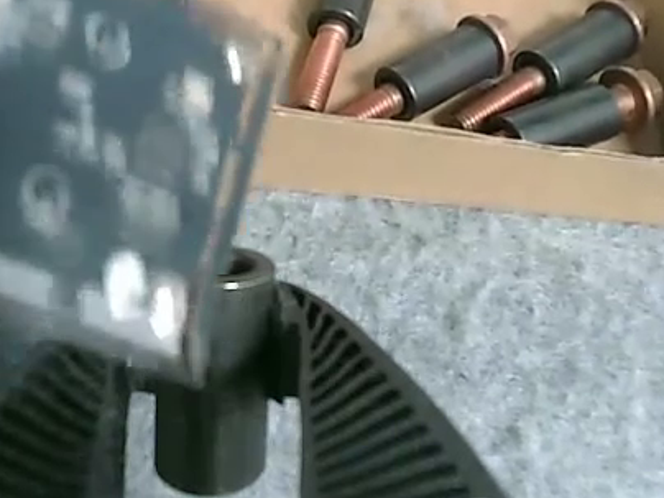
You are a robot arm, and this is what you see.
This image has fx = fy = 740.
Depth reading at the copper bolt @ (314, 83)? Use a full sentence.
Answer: The copper bolt @ (314, 83) has a depth from the camera of 21.6 centimetres.
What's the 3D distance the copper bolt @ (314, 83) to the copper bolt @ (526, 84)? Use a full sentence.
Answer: The distance from the copper bolt @ (314, 83) to the copper bolt @ (526, 84) is 6.3 centimetres.
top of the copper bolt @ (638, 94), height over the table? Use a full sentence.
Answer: Measured up from the table, the highest point of the copper bolt @ (638, 94) is at 2.0 centimetres.
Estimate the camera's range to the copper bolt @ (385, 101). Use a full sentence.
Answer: The copper bolt @ (385, 101) is at a depth of 21.1 centimetres.
